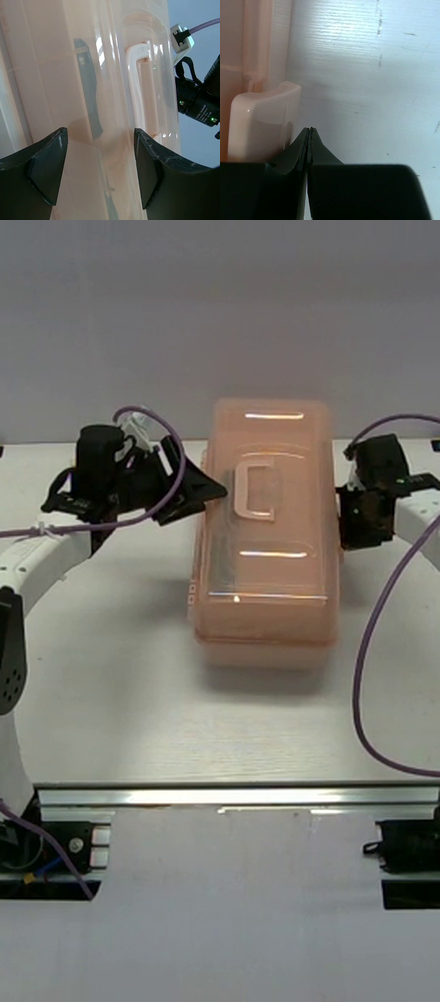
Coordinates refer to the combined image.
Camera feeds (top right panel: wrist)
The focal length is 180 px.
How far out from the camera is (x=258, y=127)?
86mm

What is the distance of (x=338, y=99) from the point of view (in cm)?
21.0

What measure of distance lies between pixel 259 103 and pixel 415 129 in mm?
192

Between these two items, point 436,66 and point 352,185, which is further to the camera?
point 436,66

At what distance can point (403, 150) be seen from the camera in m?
0.228

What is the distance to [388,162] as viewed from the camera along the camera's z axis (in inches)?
9.22

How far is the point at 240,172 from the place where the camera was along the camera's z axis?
0.032 metres

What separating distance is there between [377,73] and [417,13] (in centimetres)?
6.7

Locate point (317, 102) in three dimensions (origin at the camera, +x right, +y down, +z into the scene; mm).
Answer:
(-15, -9, 211)

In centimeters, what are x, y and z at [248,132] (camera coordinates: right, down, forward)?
(-3.7, 1.0, 7.9)

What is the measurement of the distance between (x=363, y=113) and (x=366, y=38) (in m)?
0.082

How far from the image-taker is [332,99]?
0.210m

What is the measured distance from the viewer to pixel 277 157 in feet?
0.277

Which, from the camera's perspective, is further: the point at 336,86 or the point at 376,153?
the point at 376,153

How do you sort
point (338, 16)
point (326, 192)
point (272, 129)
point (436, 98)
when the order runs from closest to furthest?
1. point (326, 192)
2. point (272, 129)
3. point (338, 16)
4. point (436, 98)

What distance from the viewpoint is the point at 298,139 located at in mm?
115
